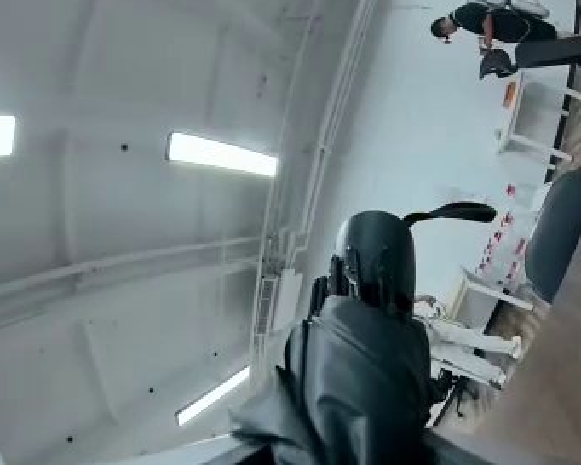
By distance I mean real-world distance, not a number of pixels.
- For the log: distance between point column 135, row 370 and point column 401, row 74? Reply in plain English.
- That's roughly 14.7 feet.
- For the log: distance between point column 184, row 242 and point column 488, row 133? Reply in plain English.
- That's roughly 11.5 feet.
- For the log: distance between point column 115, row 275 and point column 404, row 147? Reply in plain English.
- That's roughly 10.7 feet.
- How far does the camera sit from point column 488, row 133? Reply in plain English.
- About 7.7 feet from the camera.
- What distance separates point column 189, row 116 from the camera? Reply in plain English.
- Roughly 8.6 feet from the viewpoint.
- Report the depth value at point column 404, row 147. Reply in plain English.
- Roughly 9.5 feet.
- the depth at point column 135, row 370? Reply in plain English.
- 7.8 feet from the camera.
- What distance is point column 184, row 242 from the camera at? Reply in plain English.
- Roughly 9.3 feet.
